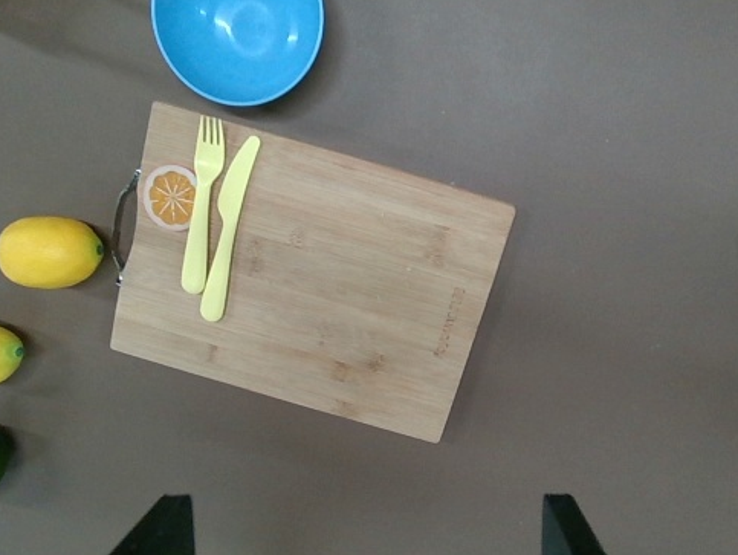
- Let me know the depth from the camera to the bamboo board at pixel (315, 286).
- About 0.550 metres from the camera.
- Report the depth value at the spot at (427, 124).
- Approximately 0.519 metres.
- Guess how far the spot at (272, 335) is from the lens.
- 0.566 metres from the camera.
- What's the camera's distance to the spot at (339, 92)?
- Approximately 0.522 metres.
